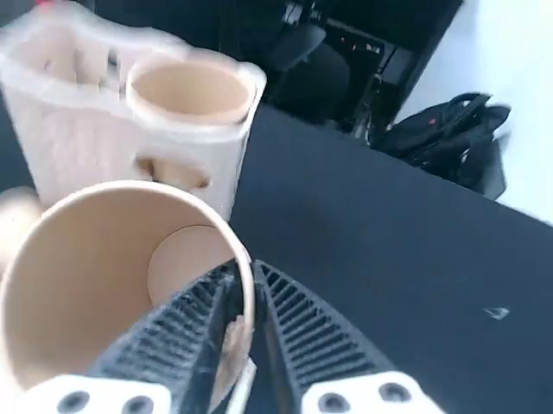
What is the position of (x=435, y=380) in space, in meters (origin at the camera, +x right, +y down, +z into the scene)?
(0.122, 0.141, 0.317)

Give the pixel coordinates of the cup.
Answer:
(104, 276)

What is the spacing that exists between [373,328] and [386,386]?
27.3cm

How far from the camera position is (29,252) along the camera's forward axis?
13.2cm

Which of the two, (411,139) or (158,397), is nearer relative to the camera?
(158,397)

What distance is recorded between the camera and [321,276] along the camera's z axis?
0.358 meters

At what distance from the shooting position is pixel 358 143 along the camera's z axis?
50.1cm

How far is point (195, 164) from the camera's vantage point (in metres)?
0.231

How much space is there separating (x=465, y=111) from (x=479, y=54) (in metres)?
0.231

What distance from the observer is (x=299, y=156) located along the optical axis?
0.460 metres

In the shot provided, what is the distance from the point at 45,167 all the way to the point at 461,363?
351 mm

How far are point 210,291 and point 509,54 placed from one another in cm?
148.1

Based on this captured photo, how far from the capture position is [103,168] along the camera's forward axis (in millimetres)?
247

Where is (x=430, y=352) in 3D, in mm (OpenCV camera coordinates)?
(124, 123, 332)

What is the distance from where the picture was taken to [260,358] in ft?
0.982

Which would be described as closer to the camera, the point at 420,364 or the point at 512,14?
the point at 420,364

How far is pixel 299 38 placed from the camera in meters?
0.899

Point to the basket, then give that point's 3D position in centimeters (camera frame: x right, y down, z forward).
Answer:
(78,122), at (-11.6, -4.8, 21.9)
